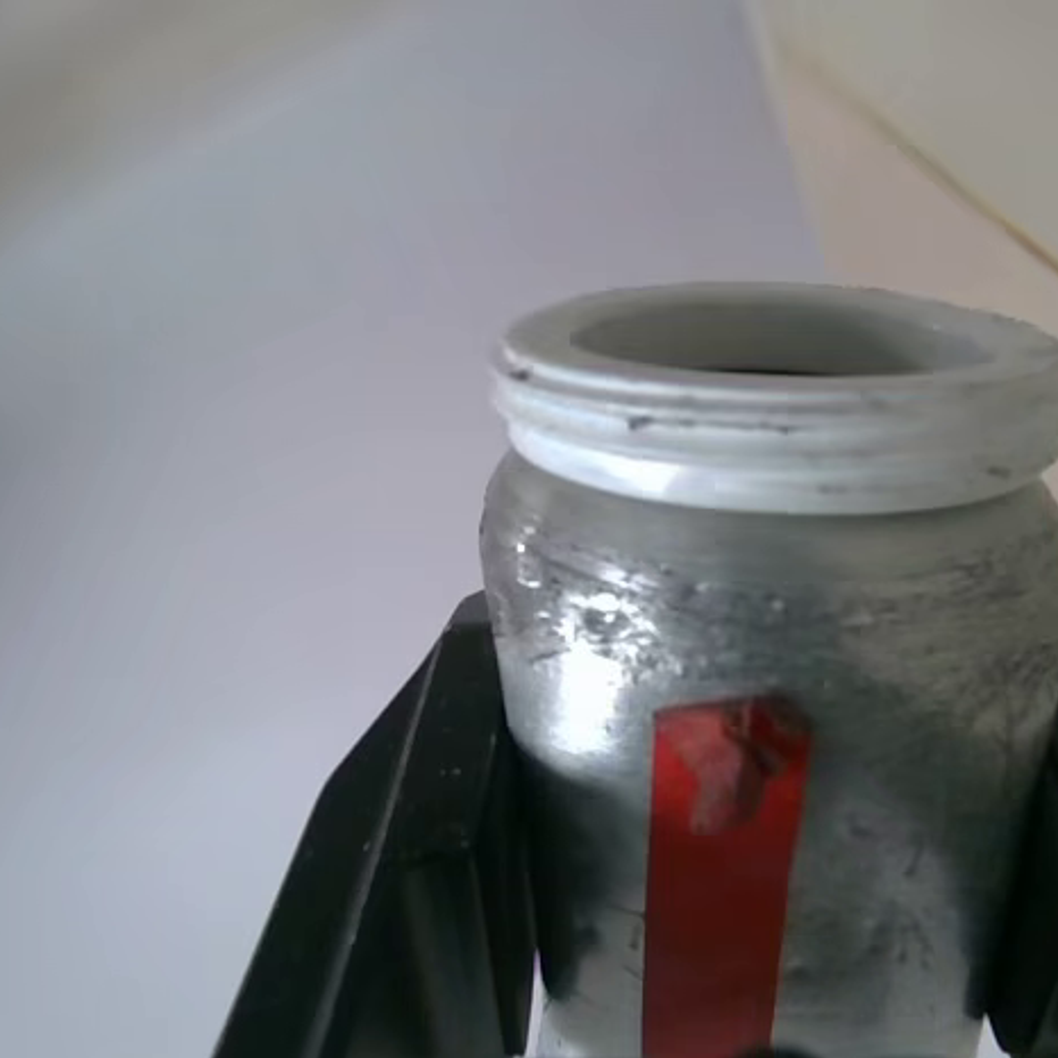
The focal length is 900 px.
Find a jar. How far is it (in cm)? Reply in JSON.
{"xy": [770, 704], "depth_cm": 5.7}
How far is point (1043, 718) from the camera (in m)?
0.065
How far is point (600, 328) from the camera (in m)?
0.071
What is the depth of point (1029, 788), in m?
0.066
